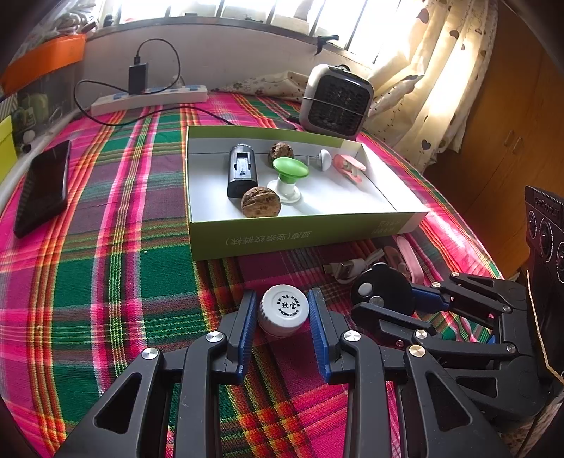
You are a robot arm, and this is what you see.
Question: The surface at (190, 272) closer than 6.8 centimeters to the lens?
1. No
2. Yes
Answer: 1

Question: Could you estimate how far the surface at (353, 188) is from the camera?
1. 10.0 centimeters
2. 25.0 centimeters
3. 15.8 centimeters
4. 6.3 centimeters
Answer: 2

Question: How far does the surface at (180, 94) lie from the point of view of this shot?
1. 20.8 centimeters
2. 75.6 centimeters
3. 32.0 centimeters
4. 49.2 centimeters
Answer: 3

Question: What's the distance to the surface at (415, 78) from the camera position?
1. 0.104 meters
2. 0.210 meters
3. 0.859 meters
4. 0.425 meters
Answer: 4

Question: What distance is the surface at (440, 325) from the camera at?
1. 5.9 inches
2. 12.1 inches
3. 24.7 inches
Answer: 1

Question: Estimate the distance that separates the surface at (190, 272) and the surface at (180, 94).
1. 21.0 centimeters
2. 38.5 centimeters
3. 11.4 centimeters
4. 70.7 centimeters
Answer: 2

